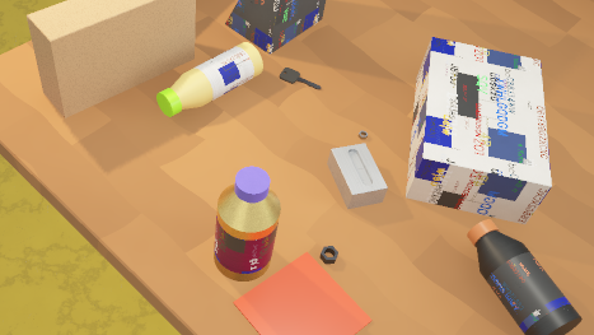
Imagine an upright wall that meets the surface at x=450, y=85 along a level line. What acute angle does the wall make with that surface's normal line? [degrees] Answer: 0°.
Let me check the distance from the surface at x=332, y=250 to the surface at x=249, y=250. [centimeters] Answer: 10.7 centimetres.
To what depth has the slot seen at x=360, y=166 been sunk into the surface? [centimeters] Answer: 0.5 centimetres.
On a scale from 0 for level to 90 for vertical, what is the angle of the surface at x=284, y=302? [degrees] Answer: 0°.
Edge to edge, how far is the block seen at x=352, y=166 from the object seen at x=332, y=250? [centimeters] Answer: 5.7 centimetres.
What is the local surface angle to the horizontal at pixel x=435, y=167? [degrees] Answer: 89°.
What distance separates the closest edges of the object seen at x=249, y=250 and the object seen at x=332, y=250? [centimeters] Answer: 5.0 centimetres.
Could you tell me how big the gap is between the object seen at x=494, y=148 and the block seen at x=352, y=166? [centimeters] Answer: 2.8 centimetres.
